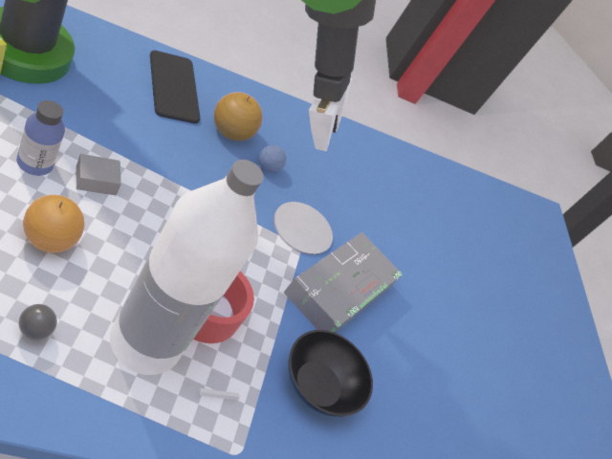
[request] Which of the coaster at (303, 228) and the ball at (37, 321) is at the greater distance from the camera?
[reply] the coaster
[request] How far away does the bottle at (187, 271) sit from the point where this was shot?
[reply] about 69 centimetres
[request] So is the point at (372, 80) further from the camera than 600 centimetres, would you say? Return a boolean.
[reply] false
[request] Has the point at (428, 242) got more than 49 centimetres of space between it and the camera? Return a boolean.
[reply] true
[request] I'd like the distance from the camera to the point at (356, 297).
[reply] about 101 centimetres
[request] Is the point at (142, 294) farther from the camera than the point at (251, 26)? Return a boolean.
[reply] false
